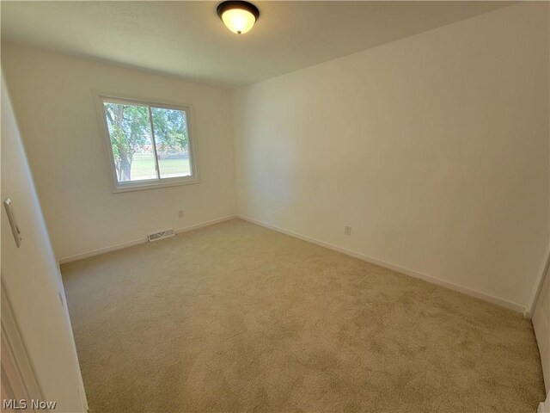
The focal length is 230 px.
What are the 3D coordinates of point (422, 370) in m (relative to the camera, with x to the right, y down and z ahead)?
(0.96, 1.06, 1.50)

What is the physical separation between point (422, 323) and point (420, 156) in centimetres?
155

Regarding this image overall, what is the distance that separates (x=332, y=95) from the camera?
9.39 feet

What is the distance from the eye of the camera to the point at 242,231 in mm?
4004

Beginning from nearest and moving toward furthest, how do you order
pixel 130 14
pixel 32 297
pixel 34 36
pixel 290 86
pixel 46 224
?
pixel 32 297 → pixel 130 14 → pixel 34 36 → pixel 46 224 → pixel 290 86

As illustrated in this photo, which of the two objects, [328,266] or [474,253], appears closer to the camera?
[474,253]

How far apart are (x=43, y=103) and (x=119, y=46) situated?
1093 mm

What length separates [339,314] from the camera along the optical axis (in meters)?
2.00

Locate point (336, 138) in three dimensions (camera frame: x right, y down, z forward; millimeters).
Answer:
(780, -856, 2932)

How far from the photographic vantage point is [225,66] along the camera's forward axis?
9.79 feet

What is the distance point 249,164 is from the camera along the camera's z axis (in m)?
4.28

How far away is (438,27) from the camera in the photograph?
202 cm

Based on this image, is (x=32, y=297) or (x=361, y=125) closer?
(x=32, y=297)

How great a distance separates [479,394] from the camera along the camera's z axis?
1363 millimetres

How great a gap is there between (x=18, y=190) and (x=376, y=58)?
2976 mm

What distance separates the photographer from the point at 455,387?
1.40 meters

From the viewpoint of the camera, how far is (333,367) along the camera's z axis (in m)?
1.52

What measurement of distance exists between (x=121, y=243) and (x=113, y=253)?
192mm

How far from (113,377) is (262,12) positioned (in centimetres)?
277

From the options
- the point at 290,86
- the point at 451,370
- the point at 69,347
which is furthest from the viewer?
the point at 290,86

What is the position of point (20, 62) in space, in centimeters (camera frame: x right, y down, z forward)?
(-262, -148, 237)

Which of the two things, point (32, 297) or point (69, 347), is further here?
point (69, 347)

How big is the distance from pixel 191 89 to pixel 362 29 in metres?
2.71
